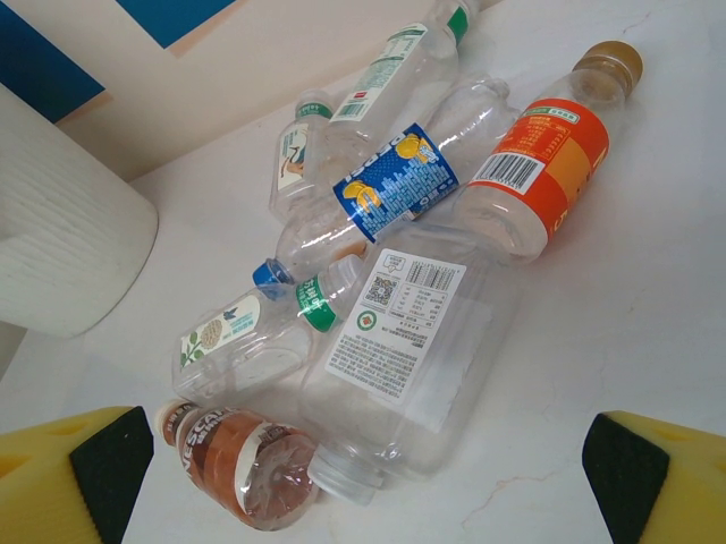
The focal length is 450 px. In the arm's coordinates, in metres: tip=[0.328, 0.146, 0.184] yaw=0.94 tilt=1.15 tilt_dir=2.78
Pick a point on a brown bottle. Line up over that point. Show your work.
Brown bottle: pixel (237, 465)
Going straight down, the gripper lands at: (545, 517)
Offset right in the image ≈ -0.145 m
Offset up in the image ≈ 0.026 m
Image right, in the arm's axes = (cos(yaw), sin(yaw)) = (cos(0.94), sin(0.94)) = (0.590, 0.808)
Image up, in the arm's axes = (-sin(yaw), cos(yaw)) = (-0.808, 0.590)
Move = offset right × image right + offset up × image up = -0.145 × (0.590, 0.808) + 0.026 × (-0.808, 0.590) = (-0.107, -0.102) m
New position = tip + move = (0.328, 0.146) + (-0.107, -0.102) = (0.221, 0.044) m
Length of the move = √((-0.107)² + (-0.102)²) = 0.148 m
Lined up before the move (within 0.02 m)? 0.148 ≥ 0.02, so no
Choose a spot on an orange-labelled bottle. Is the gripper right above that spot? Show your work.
Orange-labelled bottle: pixel (546, 160)
Going straight down, the gripper lands at: (545, 517)
Offset right in the image ≈ 0.049 m
Offset up in the image ≈ 0.165 m
Image right, in the arm's axes = (cos(yaw), sin(yaw)) = (cos(0.94), sin(0.94)) = (0.590, 0.808)
Image up, in the arm's axes = (-sin(yaw), cos(yaw)) = (-0.808, 0.590)
Move = offset right × image right + offset up × image up = 0.049 × (0.590, 0.808) + 0.165 × (-0.808, 0.590) = (-0.104, 0.137) m
New position = tip + move = (0.328, 0.146) + (-0.104, 0.137) = (0.224, 0.283) m
Length of the move = √((-0.104)² + 0.137²) = 0.172 m
Lined up (within 0.02 m)? 0.172 ≥ 0.02, so no
